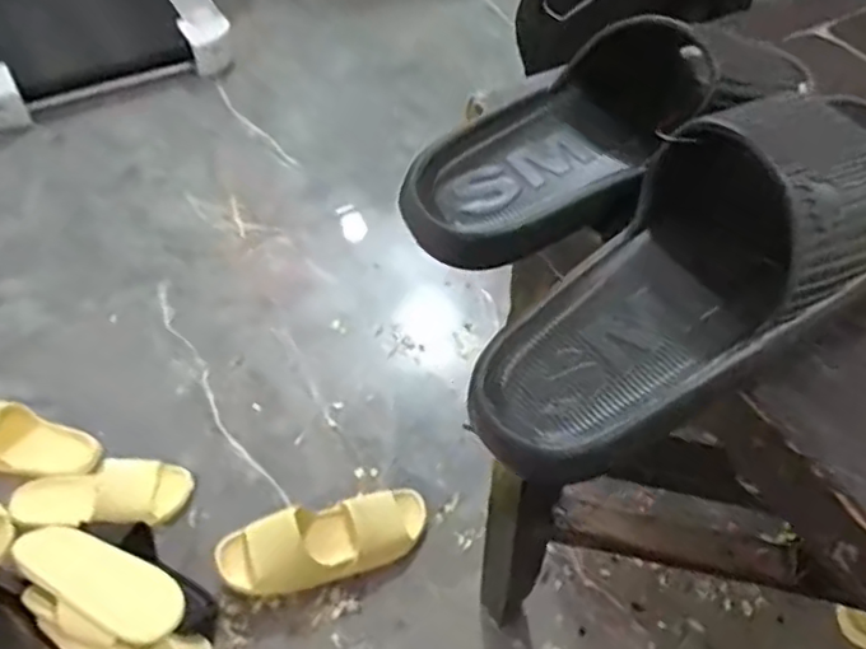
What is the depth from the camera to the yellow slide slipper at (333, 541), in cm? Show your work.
Edges: (216, 568), (427, 516)
True size across the line of sight ≈ 32.0 cm
Apparent size = √((427 - 216)² + (568 - 516)²) = 217 px
Focal length ≈ 790 px
Distance from the camera = focal length × true size / apparent size = 790 × 32.0 / 217 = 116.5 cm
